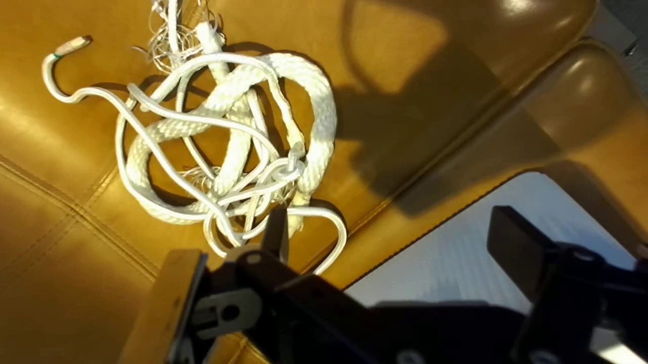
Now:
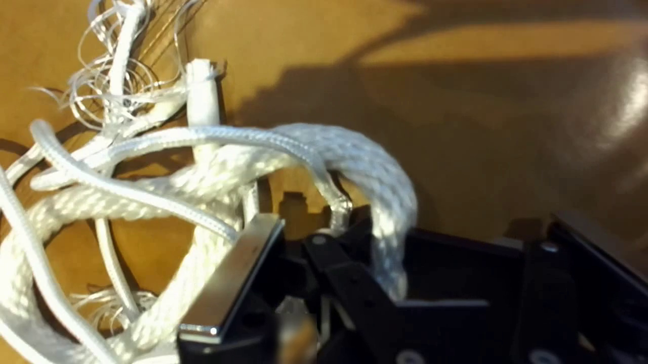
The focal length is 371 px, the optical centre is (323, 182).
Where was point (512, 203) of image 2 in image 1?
[420, 96]
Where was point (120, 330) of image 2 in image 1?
[207, 190]
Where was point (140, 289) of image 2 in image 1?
[213, 165]
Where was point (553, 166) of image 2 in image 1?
[443, 71]
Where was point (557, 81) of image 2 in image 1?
[442, 16]
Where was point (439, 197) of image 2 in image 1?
[377, 97]
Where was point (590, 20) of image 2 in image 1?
out of view
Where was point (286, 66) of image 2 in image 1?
[276, 24]
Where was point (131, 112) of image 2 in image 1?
[189, 62]
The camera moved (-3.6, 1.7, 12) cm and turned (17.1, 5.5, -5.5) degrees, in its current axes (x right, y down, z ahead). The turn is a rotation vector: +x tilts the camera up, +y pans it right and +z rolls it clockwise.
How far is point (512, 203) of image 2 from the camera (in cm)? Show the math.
Match in image 1: (420, 96)
Lens distortion: small
Without the rotation = (420, 96) rotated by (-17.1, -5.5, 5.5) degrees = (383, 216)
Parallax in x = 383 - 512 = -129 px
Pixels from centre = 383 - 323 = 60 px
Depth = (focal length * move right - pixels from centre * move ahead) / parallax = (371 * (-3.6) - 60 * 12) / (-129) = (-1335.6 - 720) / (-129) = -2055.6 / (-129) = 15.9 cm
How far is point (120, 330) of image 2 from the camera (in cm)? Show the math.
Match in image 1: (207, 190)
Lens distortion: small
Without the rotation = (207, 190) rotated by (-17.1, -5.5, 5.5) degrees = (154, 293)
Parallax in y = 293 - 330 = -37 px
Pixels from centre = 293 - 182 = 111 px
Depth = (focal length * move down - pixels from centre * move ahead) / parallax = (371 * 1.7 - 111 * 12) / (-37) = (630.7 - 1332) / (-37) = -701.3 / (-37) = 19.0 cm
